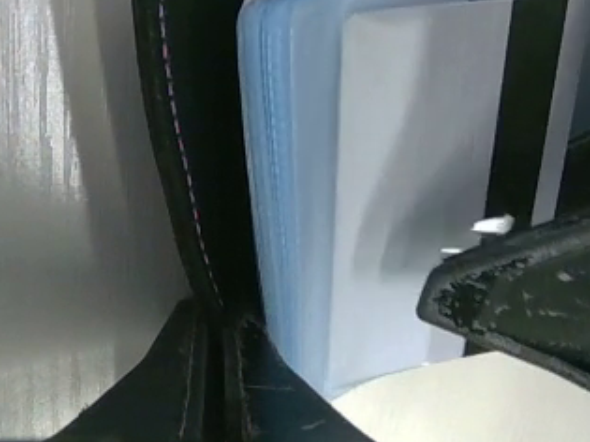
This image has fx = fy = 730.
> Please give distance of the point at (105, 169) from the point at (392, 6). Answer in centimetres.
5.5
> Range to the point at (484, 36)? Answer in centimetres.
13.6
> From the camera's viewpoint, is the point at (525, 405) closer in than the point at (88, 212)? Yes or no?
No.
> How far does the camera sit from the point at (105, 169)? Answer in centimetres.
12.4
